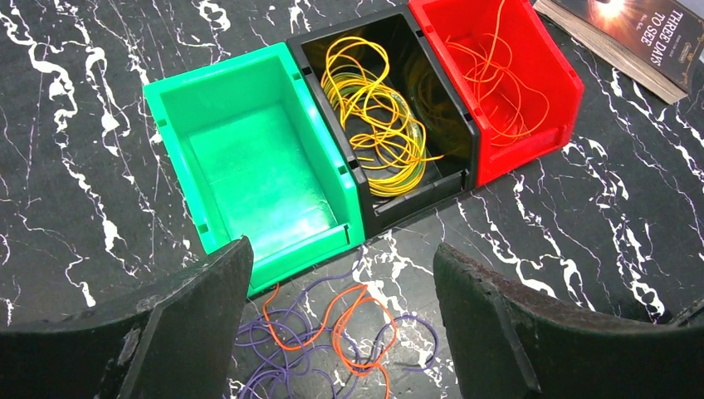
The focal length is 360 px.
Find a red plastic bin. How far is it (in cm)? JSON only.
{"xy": [458, 21], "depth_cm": 38.1}
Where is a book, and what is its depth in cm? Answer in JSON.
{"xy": [643, 33], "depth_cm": 44.5}
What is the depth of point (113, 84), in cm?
35.5
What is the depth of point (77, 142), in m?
0.338
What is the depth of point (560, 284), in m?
0.367
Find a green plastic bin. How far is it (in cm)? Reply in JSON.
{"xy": [260, 165], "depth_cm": 35.2}
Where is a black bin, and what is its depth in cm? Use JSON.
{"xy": [389, 28], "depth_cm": 33.7}
